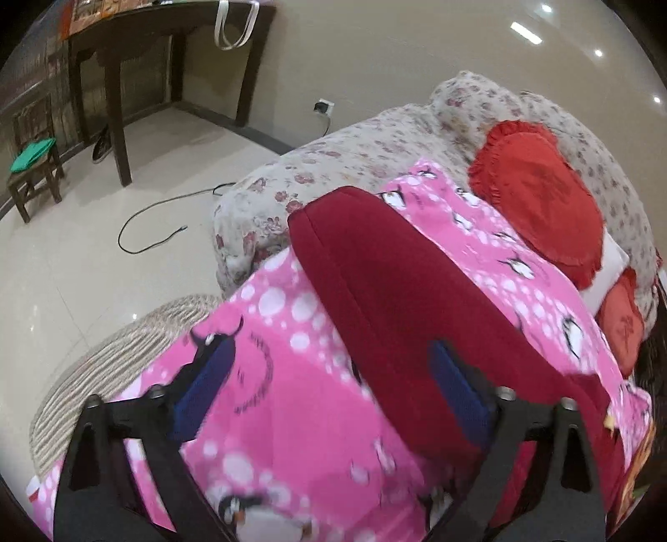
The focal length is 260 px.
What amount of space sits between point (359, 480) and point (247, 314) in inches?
5.18

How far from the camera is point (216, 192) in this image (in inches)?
38.81

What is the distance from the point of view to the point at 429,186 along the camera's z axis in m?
0.34

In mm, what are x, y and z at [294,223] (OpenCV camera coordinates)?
(-28, -39, 198)

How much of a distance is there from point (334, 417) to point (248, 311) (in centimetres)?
9.3

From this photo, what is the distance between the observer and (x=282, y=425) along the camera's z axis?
0.419ft

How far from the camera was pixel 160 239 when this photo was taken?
78.0 centimetres

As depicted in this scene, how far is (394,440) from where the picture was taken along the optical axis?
12.8 centimetres

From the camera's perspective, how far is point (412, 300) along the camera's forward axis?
0.17m

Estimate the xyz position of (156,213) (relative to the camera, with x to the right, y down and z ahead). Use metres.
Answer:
(-0.690, -0.237, 0.834)

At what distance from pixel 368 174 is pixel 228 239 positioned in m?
0.23

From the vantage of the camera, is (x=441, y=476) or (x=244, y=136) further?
(x=244, y=136)

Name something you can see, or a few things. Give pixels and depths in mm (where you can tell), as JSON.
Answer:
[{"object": "floor cable", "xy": [123, 228]}, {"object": "dark wooden table", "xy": [121, 50]}, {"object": "blanket", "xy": [271, 375], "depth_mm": 148}, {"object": "woven rug", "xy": [125, 346]}, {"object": "floral cover", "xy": [334, 167], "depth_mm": 357}, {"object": "green cloth", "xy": [33, 154]}]

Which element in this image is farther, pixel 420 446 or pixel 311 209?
pixel 311 209

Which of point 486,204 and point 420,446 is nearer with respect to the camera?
point 420,446

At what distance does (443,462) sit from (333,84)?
4.305 feet

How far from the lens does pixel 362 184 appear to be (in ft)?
1.15

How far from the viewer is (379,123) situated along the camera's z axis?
55.6cm
